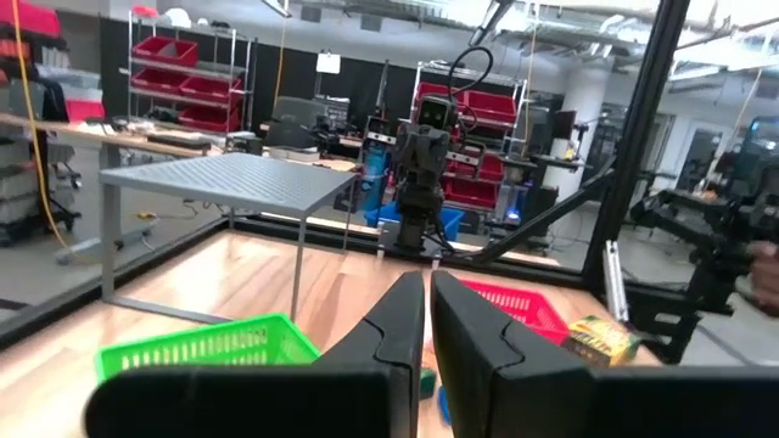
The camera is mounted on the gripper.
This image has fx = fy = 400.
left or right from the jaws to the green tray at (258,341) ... left
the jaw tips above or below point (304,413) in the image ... above
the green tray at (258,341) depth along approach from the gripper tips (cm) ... 21.7
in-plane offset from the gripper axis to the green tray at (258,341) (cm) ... left: 13.9, then down: 17.9
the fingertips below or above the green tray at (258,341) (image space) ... above
